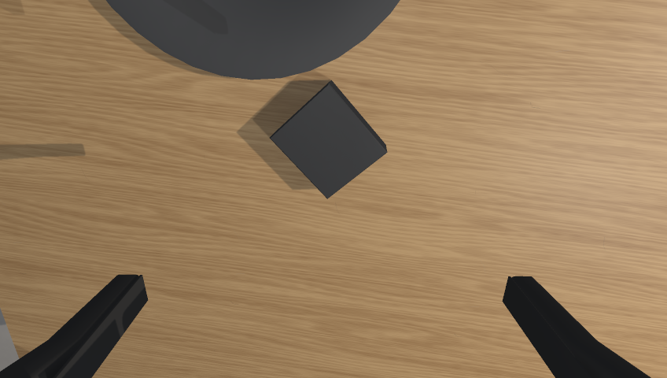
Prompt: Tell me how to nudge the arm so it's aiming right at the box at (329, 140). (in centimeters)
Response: It needs 0.1 cm right and 0.6 cm up.

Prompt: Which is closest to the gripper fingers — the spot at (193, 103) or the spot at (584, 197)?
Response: I'd say the spot at (193, 103).

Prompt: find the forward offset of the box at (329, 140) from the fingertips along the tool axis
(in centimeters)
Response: 16.2 cm in the pointing direction.

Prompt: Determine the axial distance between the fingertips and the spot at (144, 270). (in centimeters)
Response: 20.7 cm or so.

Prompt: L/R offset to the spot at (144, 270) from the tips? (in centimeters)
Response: Roughly 18.5 cm left.

